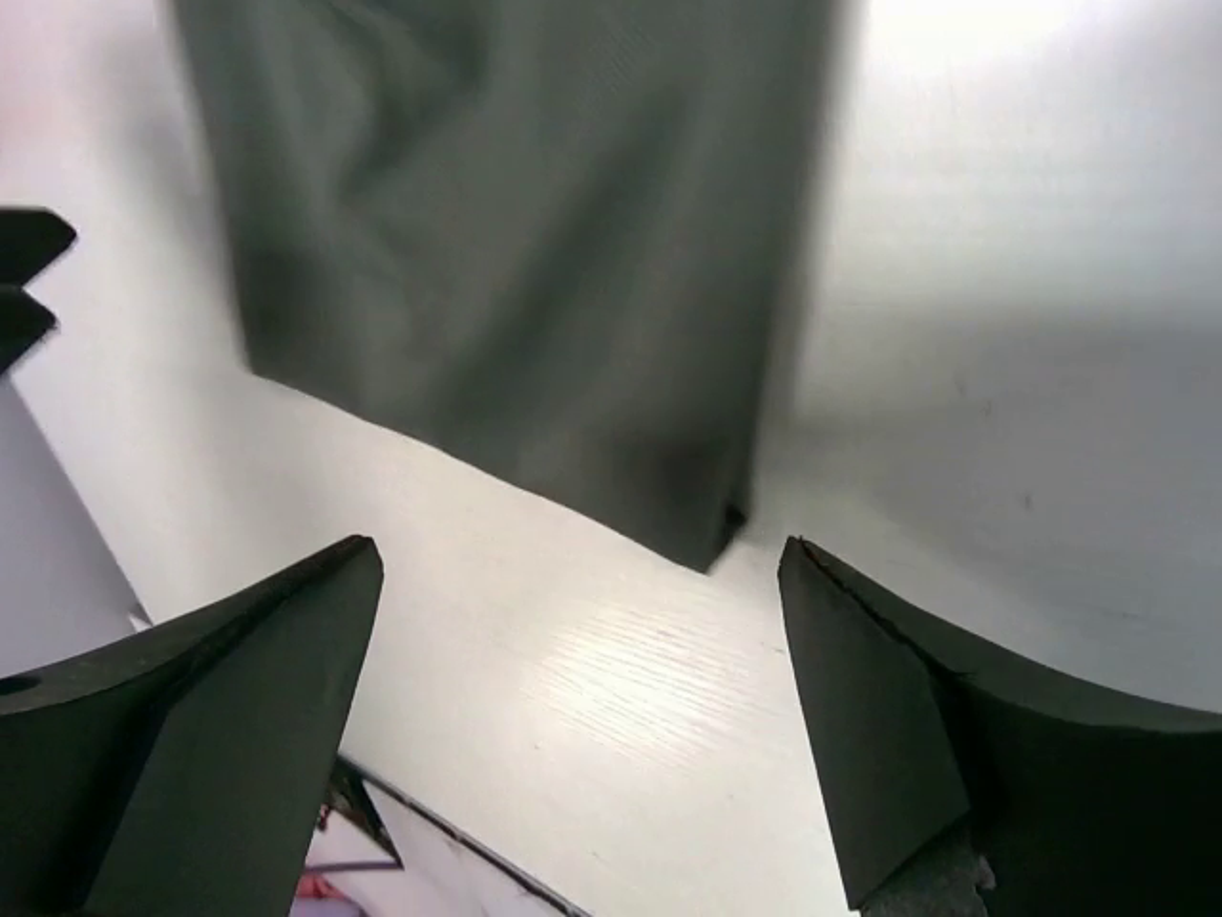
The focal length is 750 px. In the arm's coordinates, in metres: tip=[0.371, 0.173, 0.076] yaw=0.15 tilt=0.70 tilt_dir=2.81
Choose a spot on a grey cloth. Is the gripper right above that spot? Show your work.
Grey cloth: at (510, 214)
Going straight down, the gripper lands at: (740, 423)
Gap right in the picture ≈ -0.075 m
Gap up in the picture ≈ 0.042 m
Picture right, in the arm's axes = (cos(yaw), sin(yaw)) = (cos(0.15), sin(0.15)) = (0.989, 0.149)
Picture up, in the arm's axes = (-sin(yaw), cos(yaw)) = (-0.149, 0.989)
Move = gap right × picture right + gap up × picture up = -0.075 × (0.989, 0.149) + 0.042 × (-0.149, 0.989) = (-0.080, 0.030) m
Target = tip + move = (0.371, 0.173) + (-0.080, 0.030) = (0.291, 0.203) m
Length of the move = √((-0.080)² + 0.030²) = 0.085 m
Lined up (within 0.02 m)? 0.085 ≥ 0.02, so no
